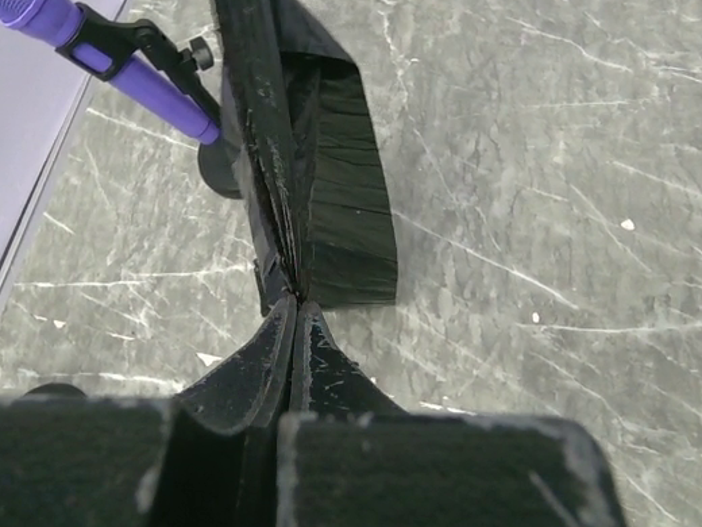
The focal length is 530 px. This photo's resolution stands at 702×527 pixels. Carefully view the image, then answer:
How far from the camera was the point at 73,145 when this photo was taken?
653 mm

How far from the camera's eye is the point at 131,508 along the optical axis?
0.100ft

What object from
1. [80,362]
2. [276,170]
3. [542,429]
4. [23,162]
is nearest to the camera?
[542,429]

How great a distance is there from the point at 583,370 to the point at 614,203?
0.14 meters

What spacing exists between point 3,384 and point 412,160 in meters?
0.50

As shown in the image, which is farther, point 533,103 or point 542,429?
point 533,103

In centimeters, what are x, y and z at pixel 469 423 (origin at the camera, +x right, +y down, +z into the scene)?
(0.7, 1.0, 3.4)

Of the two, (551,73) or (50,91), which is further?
(50,91)

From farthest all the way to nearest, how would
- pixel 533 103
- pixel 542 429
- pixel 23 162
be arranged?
pixel 23 162, pixel 533 103, pixel 542 429

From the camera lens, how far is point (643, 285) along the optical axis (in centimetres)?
42.0

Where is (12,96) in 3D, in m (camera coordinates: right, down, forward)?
(-0.417, -0.206, 0.619)

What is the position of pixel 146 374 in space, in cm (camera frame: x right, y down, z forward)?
(-20.2, 11.0, 51.3)

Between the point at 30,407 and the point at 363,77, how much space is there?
56.7 centimetres

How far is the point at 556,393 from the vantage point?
412 millimetres

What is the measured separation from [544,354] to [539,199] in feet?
0.44

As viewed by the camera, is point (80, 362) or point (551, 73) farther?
point (80, 362)

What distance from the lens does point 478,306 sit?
449 mm

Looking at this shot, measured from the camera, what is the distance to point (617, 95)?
18.79 inches

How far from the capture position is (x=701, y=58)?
467 mm

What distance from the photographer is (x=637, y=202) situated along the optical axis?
442 mm

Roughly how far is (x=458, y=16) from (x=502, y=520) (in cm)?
60.0

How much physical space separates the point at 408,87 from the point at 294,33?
390 mm

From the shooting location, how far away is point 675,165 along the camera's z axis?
0.44 meters
